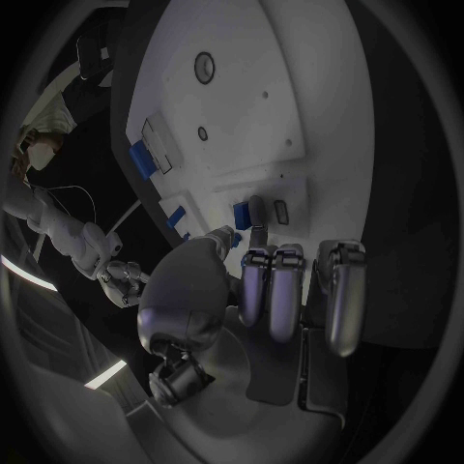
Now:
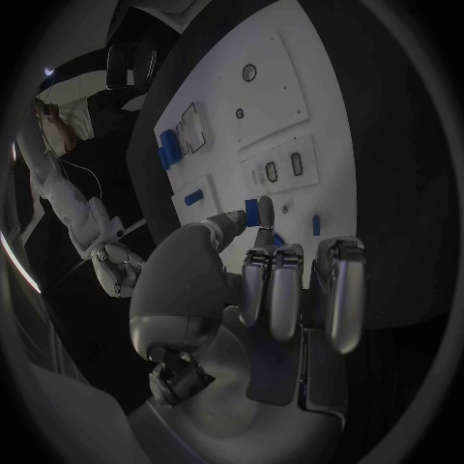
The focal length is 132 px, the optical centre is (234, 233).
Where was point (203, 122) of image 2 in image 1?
[165, 139]
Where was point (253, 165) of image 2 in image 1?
[229, 199]
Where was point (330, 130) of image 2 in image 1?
[338, 176]
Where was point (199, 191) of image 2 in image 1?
[181, 208]
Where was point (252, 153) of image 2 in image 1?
[227, 181]
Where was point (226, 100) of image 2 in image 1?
[183, 111]
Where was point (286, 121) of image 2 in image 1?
[268, 155]
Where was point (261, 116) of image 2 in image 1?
[230, 141]
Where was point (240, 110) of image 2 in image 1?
[202, 129]
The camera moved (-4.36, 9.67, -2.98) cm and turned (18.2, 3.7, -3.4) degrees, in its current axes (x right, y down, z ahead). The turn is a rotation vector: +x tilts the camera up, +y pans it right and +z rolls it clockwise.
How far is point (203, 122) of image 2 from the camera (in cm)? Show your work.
Match in image 1: (165, 139)
Lens distortion: too large to triangulate
Depth ≈ 19.2 cm
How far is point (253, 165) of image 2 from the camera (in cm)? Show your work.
Match in image 1: (229, 199)
Lens distortion: too large to triangulate
Depth ≈ 18.4 cm
